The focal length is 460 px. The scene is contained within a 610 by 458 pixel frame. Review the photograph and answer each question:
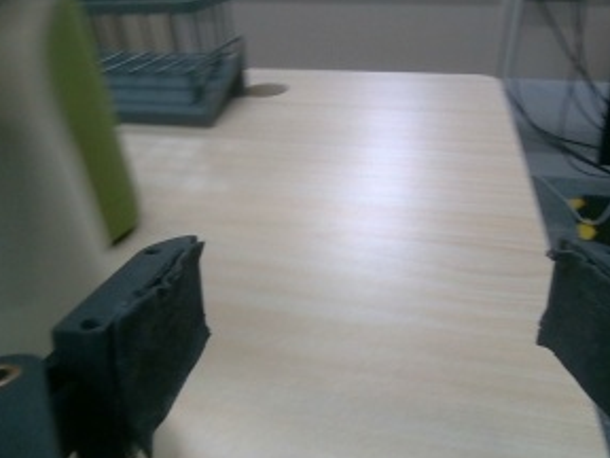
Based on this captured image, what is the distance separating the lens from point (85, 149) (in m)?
0.256

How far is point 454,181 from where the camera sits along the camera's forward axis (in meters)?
0.320

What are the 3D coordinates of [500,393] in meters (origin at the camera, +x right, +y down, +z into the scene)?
(0.077, 0.064, 0.176)

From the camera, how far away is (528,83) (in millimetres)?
1558

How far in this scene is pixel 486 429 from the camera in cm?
16.3

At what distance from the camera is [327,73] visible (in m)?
0.555

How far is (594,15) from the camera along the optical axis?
1.375 m

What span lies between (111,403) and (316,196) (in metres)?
0.251

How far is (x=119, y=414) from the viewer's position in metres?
0.066

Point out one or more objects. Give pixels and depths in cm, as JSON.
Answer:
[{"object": "bottle", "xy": [98, 124], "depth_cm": 26.0}]

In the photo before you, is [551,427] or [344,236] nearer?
[551,427]

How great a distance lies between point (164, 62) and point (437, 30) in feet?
4.361

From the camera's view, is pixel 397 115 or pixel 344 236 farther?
pixel 397 115

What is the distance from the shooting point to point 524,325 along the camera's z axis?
0.204 metres

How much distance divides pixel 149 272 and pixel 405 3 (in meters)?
1.687

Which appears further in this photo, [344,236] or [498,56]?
[498,56]

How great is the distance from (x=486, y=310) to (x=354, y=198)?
4.72 inches

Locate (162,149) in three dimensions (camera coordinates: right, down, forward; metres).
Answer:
(-0.115, -0.064, 0.379)
